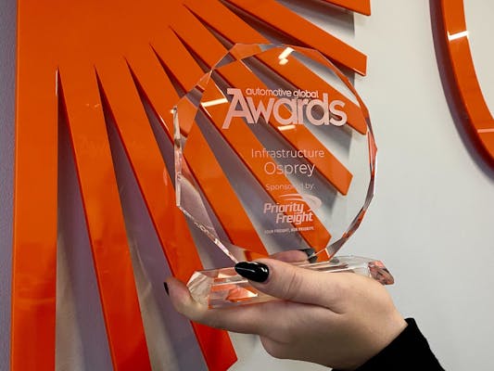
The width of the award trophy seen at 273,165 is one hundred forty-four millimetres.
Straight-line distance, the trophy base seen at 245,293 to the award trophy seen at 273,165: ninety-six millimetres.
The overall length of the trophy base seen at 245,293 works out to one hundred thirty-five millimetres.
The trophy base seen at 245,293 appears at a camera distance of five hundred nine millimetres.
